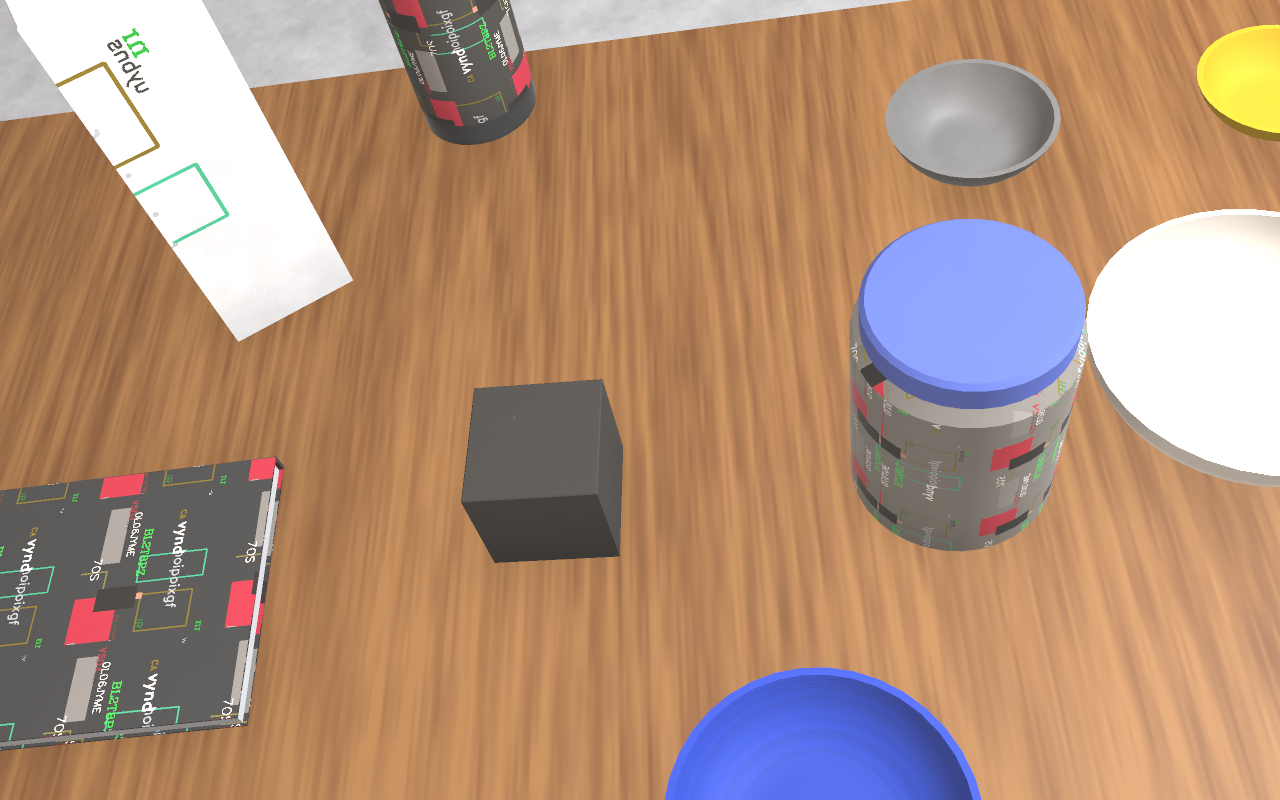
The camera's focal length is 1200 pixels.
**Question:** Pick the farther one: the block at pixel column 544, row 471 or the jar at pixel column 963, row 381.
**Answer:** block

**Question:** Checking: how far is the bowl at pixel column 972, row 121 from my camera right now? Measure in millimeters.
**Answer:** 644

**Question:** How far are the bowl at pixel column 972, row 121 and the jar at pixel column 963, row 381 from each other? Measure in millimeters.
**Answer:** 279

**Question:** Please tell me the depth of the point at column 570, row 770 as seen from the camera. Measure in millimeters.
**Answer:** 483

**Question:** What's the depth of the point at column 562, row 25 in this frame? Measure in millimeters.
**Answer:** 1845

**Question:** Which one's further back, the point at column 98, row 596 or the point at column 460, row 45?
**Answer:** point at column 460, row 45

